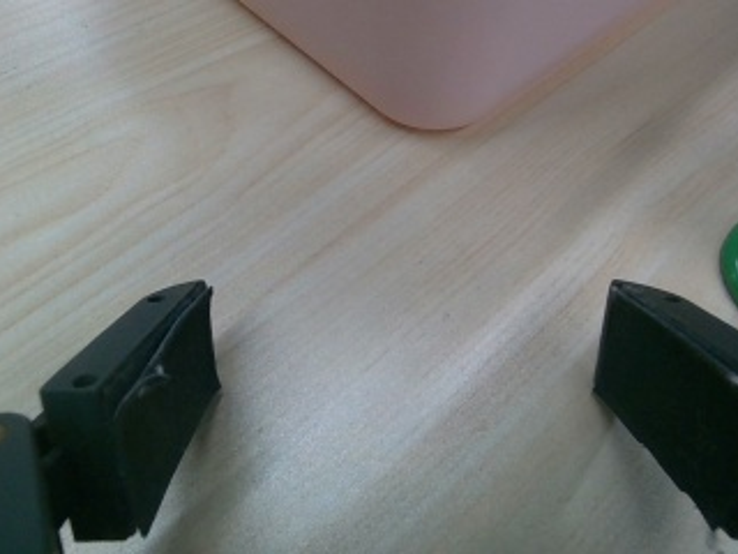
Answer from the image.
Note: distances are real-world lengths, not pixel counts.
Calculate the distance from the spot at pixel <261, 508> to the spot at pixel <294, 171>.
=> 7.9 cm
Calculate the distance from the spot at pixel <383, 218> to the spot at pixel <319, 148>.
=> 2.8 cm
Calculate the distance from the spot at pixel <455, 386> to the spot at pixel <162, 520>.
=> 6.1 cm
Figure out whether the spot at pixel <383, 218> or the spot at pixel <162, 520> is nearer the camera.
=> the spot at pixel <162, 520>
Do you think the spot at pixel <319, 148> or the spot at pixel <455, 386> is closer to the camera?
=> the spot at pixel <455, 386>
